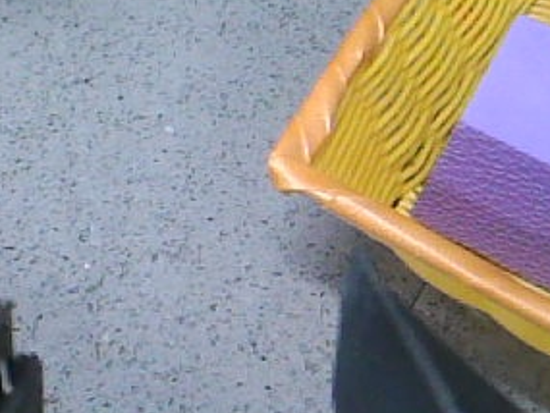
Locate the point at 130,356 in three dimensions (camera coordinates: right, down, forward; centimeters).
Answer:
(-5.1, 5.3, 34.0)

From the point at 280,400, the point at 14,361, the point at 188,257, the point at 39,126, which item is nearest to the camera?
the point at 14,361

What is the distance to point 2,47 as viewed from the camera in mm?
410

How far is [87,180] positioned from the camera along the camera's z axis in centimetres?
37.7

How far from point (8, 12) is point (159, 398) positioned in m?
0.196

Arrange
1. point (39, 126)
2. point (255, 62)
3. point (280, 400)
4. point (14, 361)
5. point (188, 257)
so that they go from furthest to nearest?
point (255, 62), point (39, 126), point (188, 257), point (280, 400), point (14, 361)

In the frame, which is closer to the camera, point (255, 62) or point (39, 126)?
point (39, 126)

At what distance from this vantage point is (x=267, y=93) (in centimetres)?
41.0

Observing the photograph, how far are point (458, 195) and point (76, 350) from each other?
14.4 centimetres

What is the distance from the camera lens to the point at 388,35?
35.2 centimetres

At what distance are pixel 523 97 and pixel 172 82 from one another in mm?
152

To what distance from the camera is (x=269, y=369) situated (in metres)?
0.344

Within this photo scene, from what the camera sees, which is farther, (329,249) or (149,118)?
(149,118)

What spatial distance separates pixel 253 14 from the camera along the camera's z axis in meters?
0.436

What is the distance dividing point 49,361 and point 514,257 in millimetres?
166

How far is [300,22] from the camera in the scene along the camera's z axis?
0.435 meters

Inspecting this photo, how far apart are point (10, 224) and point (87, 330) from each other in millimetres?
54

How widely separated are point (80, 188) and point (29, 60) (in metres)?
0.072

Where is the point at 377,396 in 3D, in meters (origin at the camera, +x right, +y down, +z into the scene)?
(0.010, 0.019, 0.099)

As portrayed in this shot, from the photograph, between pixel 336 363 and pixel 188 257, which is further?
pixel 188 257

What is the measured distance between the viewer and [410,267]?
0.366m

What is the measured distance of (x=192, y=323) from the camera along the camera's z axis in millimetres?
350

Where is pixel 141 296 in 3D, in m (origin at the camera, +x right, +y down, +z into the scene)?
(-0.049, 0.033, 0.353)
